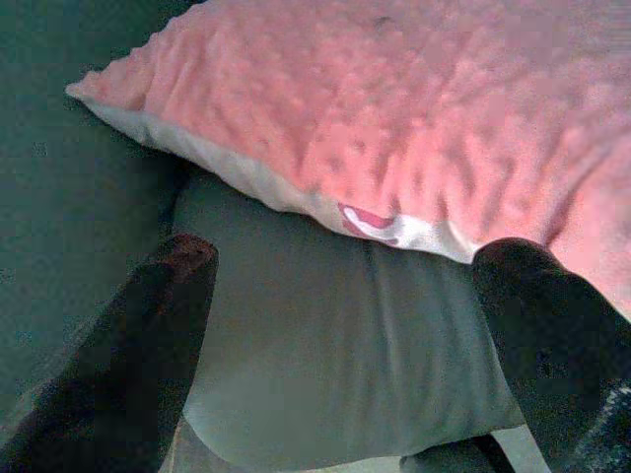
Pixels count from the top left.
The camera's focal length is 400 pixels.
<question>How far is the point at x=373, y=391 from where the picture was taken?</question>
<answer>The point at x=373, y=391 sits about 250 mm away.</answer>
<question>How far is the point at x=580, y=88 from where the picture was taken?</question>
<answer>The point at x=580, y=88 sits about 197 mm away.</answer>
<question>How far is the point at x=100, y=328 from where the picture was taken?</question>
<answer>The point at x=100, y=328 sits about 63 mm away.</answer>
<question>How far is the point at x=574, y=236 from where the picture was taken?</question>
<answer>The point at x=574, y=236 sits about 188 mm away.</answer>
